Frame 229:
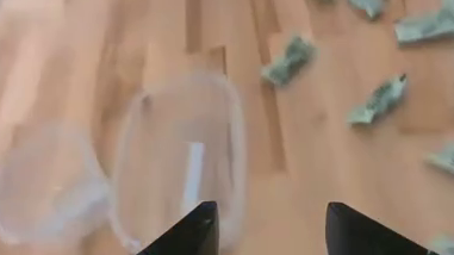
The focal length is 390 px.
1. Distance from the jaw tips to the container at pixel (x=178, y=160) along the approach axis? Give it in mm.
215 mm
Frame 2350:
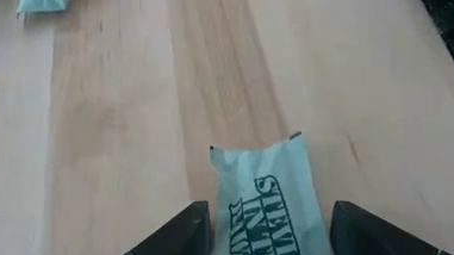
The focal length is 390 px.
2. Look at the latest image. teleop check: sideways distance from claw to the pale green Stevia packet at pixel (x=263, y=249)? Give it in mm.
4 mm to the left
